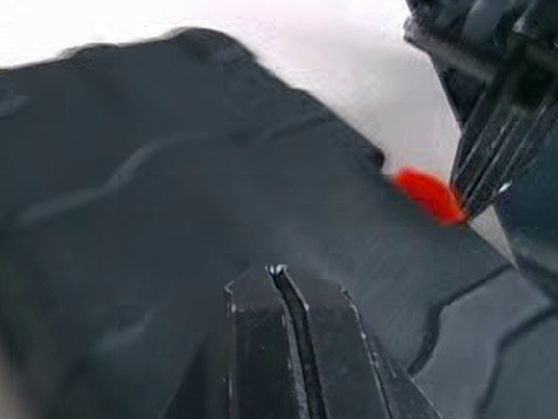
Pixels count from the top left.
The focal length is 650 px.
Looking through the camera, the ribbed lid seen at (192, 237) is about 7.1 in away.
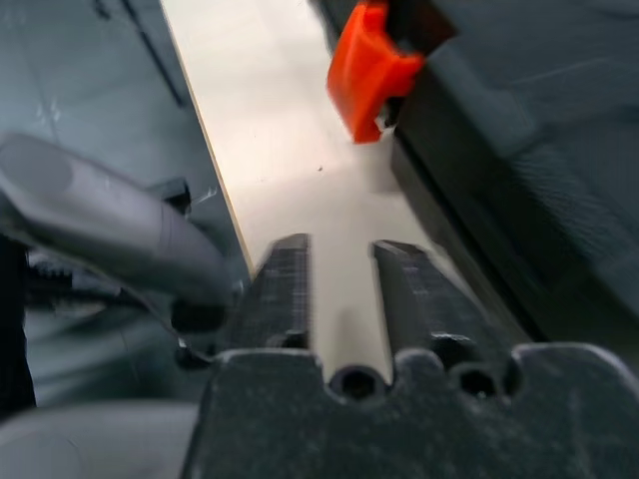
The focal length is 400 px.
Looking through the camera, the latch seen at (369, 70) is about 5.0 in away.
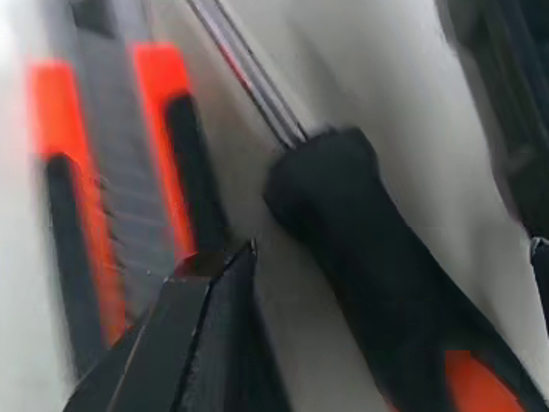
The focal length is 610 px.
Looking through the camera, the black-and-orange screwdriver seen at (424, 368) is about 3.8 in away.
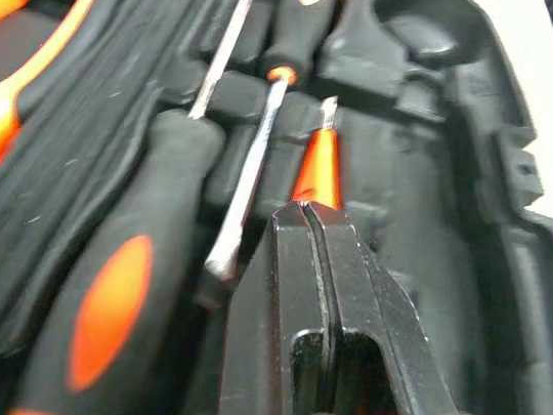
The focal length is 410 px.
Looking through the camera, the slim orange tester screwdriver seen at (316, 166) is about 4.8 in away.
